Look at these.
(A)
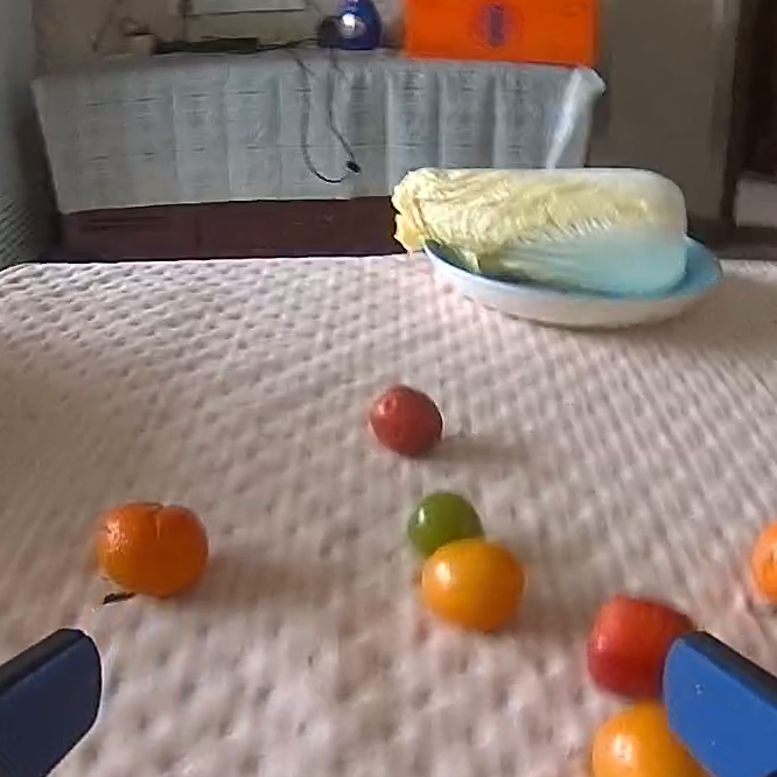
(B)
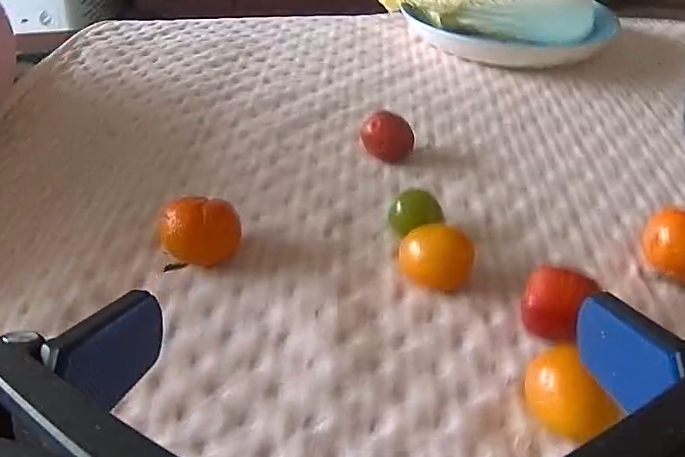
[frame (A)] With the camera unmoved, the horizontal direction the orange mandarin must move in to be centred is right.
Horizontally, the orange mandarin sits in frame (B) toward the left.
